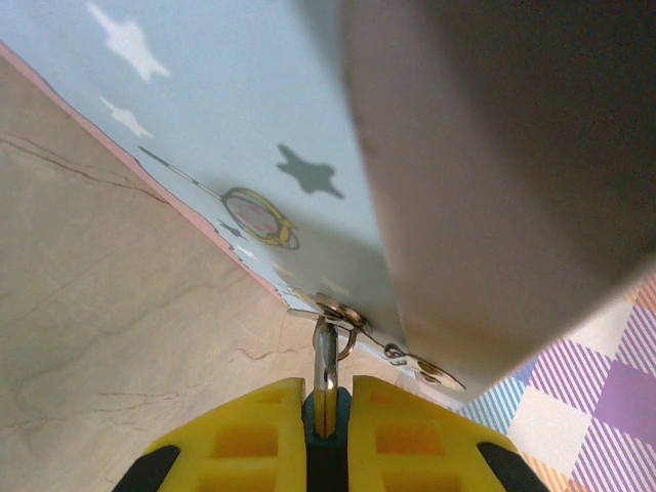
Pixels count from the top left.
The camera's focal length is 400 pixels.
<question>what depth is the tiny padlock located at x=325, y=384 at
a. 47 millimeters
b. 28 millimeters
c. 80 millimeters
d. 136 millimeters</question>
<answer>c. 80 millimeters</answer>
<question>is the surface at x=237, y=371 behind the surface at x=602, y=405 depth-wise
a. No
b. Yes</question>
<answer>a. No</answer>
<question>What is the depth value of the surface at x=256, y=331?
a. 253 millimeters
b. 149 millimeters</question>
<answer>b. 149 millimeters</answer>
